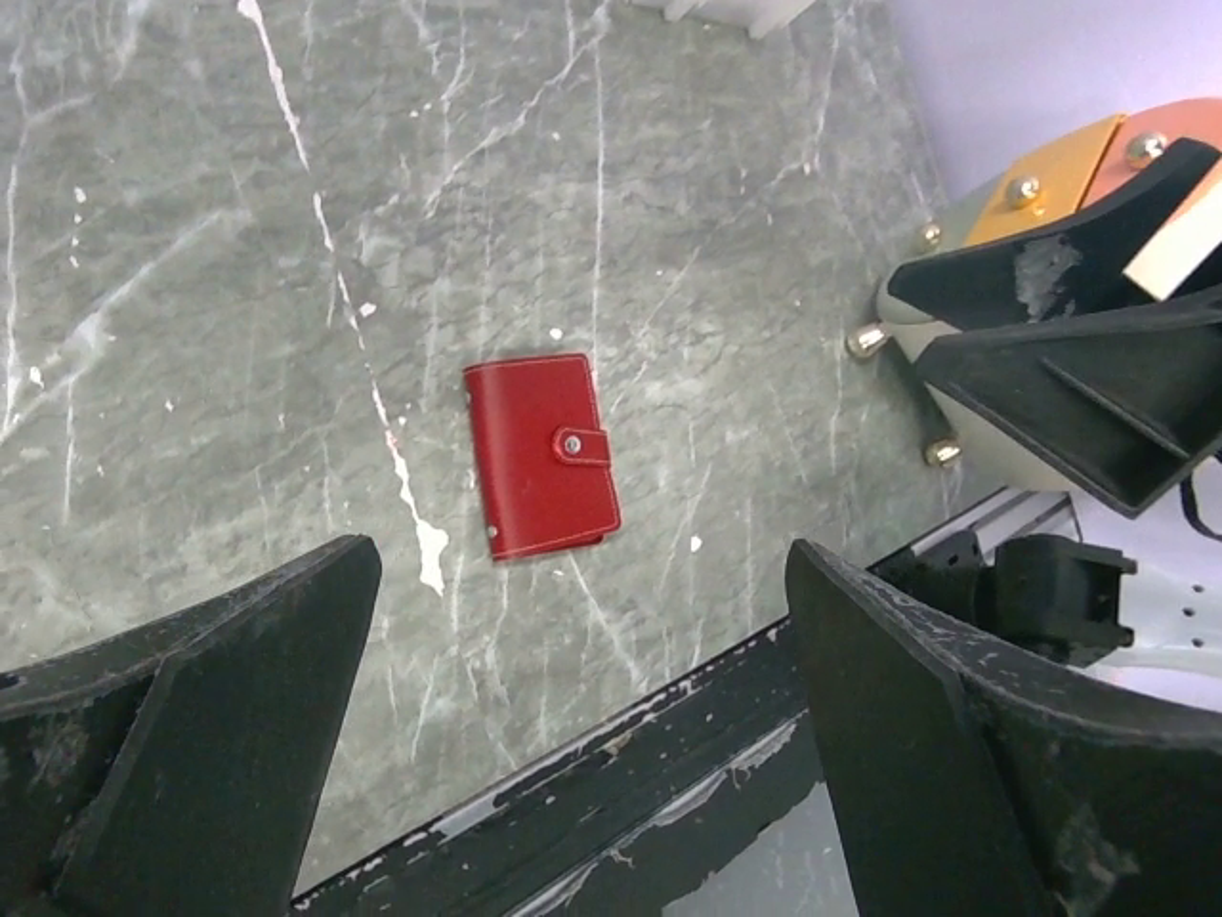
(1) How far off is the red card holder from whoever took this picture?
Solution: Approx. 41.2 centimeters.
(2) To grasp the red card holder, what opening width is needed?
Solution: Approx. 7.8 centimeters.
